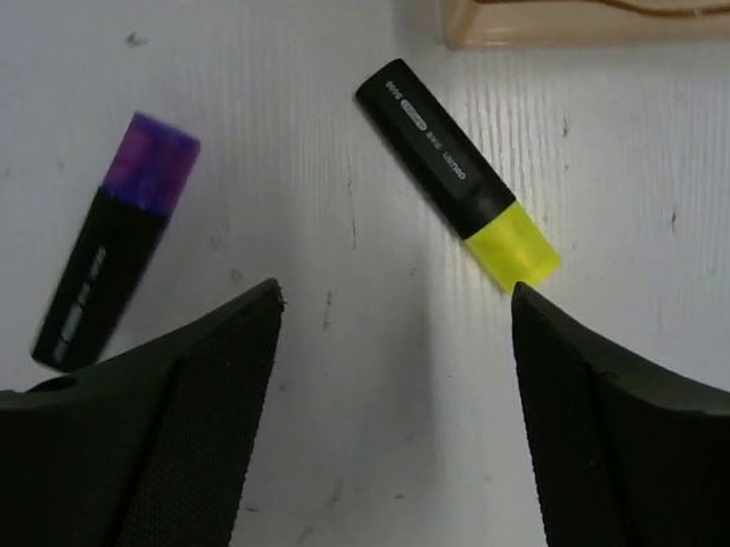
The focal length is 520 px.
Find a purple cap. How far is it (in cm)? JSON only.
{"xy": [154, 158], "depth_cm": 19.4}
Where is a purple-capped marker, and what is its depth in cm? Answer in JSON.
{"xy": [137, 198], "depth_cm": 19.3}
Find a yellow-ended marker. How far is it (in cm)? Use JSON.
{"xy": [482, 209], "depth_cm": 20.4}
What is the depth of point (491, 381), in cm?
22.5
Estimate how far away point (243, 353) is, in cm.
12.1
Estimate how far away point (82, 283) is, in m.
0.195
